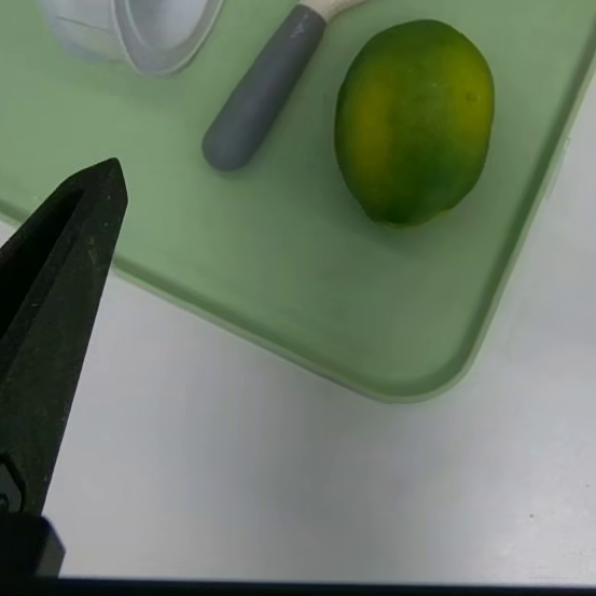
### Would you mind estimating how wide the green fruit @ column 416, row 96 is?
2.4 inches

